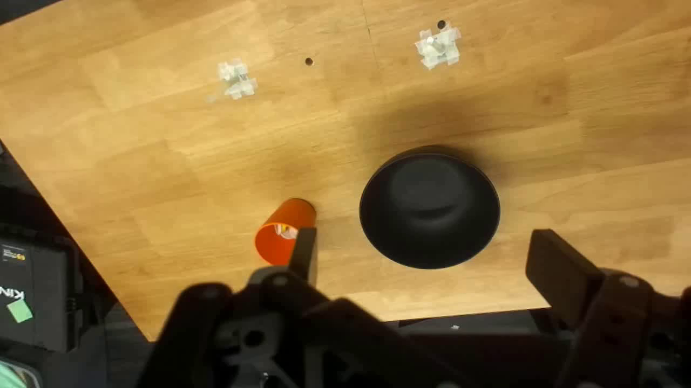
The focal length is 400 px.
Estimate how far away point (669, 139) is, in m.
0.462
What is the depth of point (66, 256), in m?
1.403
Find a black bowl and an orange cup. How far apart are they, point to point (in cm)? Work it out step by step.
Black bowl: at (430, 200), depth ≈ 54.7 cm
Orange cup: at (293, 216), depth ≈ 53.3 cm
Offset across the image ≈ 18.8 cm
Depth offset = 54.7 - 53.3 = 1.4 cm
Total distance = sqrt(offset across the image^2 + depth offset^2) = sqrt(18.8^2 + 1.4^2) = 18.9 cm
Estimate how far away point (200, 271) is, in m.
0.695
